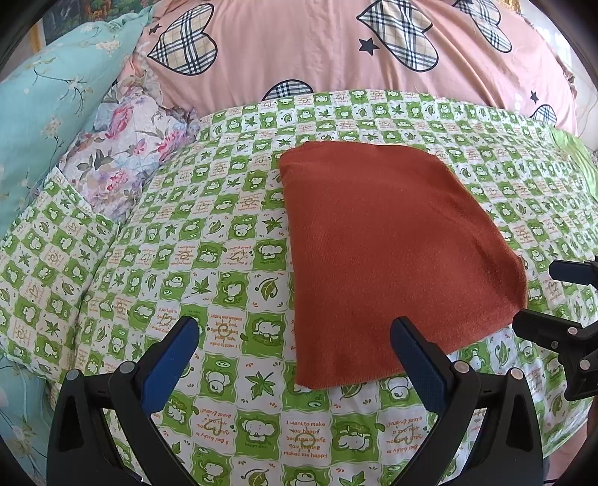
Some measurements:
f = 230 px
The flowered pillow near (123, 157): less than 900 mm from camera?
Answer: Yes
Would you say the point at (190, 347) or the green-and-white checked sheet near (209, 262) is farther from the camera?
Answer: The green-and-white checked sheet near (209, 262)
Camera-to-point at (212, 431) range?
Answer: Approx. 148 mm
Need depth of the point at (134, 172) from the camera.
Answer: Approx. 396 mm
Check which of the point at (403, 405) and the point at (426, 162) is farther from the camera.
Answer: The point at (426, 162)
